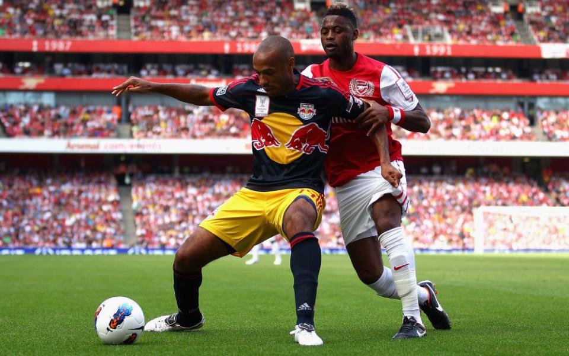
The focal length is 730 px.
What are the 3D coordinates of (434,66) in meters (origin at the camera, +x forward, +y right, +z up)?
(43.00, 8.86, 6.57)

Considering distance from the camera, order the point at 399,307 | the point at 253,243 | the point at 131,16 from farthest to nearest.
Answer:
the point at 131,16 → the point at 399,307 → the point at 253,243

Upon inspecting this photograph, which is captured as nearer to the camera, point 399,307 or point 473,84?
point 399,307

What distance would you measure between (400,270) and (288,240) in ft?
3.53

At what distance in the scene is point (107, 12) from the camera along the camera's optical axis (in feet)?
140

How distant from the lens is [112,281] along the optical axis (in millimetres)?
15336

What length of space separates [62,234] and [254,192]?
3106 centimetres

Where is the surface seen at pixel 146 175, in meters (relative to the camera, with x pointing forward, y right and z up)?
(39.84, -7.57, 0.13)

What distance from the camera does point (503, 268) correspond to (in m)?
21.2

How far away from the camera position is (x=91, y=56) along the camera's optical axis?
41.4 meters

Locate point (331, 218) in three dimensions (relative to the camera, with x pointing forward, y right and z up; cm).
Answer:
(3681, 235, -207)

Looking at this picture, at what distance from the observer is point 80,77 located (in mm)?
40094

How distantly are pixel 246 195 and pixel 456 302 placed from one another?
5167mm

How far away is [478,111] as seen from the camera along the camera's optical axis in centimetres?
4228

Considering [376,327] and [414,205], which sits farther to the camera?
[414,205]

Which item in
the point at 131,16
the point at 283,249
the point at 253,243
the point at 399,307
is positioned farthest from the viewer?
the point at 131,16

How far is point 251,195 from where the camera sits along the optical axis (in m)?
6.06

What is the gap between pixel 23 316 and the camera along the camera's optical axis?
8242 mm

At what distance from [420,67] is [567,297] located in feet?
109

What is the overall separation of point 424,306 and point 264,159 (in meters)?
2.06

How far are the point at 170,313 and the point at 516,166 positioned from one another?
3665cm

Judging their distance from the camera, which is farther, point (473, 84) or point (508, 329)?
point (473, 84)

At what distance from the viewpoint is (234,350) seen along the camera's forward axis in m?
5.23
